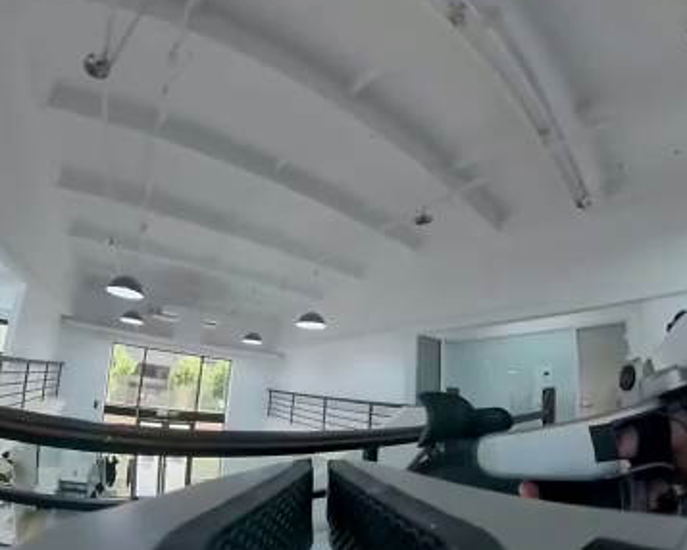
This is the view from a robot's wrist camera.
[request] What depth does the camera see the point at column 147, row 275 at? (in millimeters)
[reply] around 5766 millimeters
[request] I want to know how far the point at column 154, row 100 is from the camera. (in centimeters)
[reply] around 254.1 centimeters
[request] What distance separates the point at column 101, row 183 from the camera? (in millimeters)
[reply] around 3463 millimeters
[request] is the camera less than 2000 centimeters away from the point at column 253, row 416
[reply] yes
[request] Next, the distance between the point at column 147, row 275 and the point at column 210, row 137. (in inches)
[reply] around 167.0 inches
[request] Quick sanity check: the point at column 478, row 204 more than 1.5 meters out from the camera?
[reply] yes
